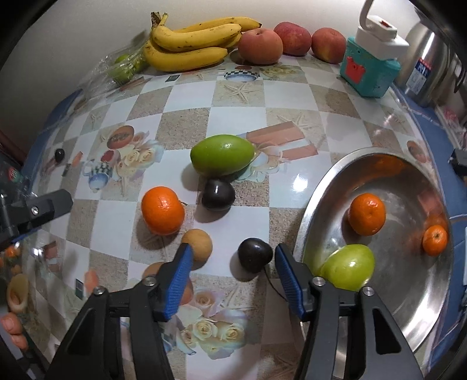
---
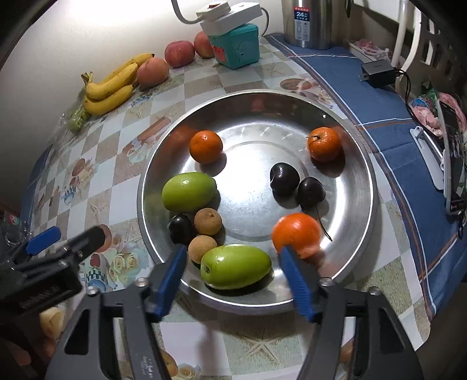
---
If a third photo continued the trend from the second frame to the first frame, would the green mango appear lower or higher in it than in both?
Higher
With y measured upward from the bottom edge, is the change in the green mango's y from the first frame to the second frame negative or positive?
Negative
